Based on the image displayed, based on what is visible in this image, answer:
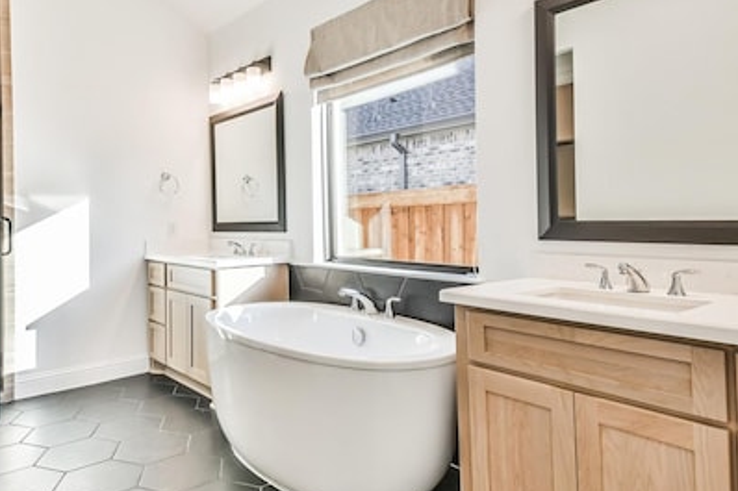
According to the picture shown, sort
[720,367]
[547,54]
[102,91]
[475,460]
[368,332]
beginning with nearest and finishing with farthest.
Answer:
[720,367], [475,460], [547,54], [368,332], [102,91]

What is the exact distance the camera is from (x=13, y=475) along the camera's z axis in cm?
226

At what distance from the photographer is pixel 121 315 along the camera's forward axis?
3.66 meters

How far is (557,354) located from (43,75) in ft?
11.3

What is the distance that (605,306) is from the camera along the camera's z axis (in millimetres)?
1584

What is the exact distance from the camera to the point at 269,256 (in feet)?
11.5

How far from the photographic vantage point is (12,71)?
312 centimetres

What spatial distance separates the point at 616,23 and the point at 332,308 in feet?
5.84

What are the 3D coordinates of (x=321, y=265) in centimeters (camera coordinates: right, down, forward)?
(-29, 12, 319)

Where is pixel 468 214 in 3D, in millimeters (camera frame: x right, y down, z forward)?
(447, -151, 2573)

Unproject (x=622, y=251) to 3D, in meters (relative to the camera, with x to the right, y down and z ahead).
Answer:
(0.86, 0.02, 1.97)

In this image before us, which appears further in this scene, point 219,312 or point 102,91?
point 102,91

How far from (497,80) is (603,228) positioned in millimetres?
743

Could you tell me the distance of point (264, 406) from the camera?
213 cm

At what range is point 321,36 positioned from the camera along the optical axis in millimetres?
3073

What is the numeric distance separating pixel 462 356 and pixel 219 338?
1074 mm

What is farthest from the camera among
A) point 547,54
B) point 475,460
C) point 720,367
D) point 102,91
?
point 102,91

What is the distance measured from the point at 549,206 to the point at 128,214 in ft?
9.40

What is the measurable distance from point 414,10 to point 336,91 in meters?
0.71

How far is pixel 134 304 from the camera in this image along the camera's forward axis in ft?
12.2

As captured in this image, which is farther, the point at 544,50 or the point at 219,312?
the point at 219,312

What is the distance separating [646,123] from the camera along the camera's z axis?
192 centimetres

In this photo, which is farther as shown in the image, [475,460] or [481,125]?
[481,125]
